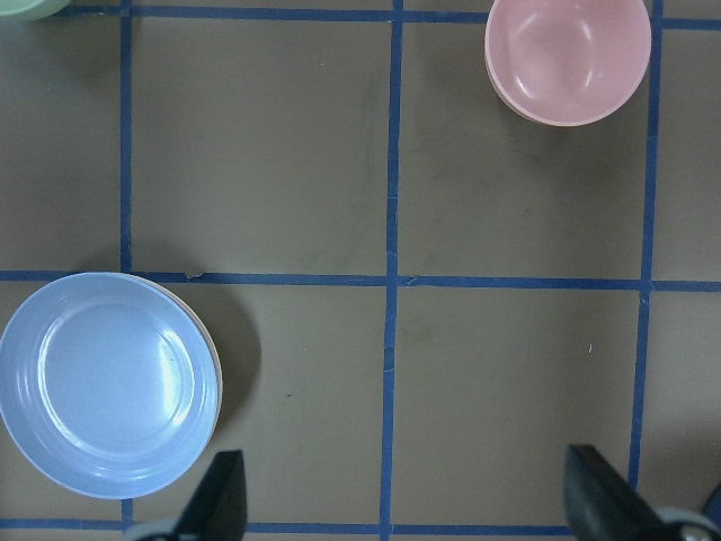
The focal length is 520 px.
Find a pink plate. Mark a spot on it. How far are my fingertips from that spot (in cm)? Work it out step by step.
Where the fingertips would meet: at (401, 459), depth ≈ 16.0 cm
Pink plate: at (567, 61), depth ≈ 46.9 cm
Ahead = object depth − fingertip depth = 46.9 − 16.0 = 30.9 cm
Right of the fingertips ≈ 17.1 cm
Down from the fingertips ≈ -24.5 cm
Total distance = √(ahead² + right² + down²) = √(30.9² + 17.1² + (-24.5)²) = 43.0 cm
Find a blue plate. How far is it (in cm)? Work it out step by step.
Location: (110, 369)
Edge pixels: (110, 273), (110, 497)
Size in the image = 497 − 273 = 224 px
Physical size ≈ 20.4 cm
Distance from the camera = focal length × physical size / size in the image = 520 × 20.4 / 224 = 47.4 cm
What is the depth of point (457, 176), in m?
0.484
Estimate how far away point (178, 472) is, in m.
0.471
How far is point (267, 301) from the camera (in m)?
0.490
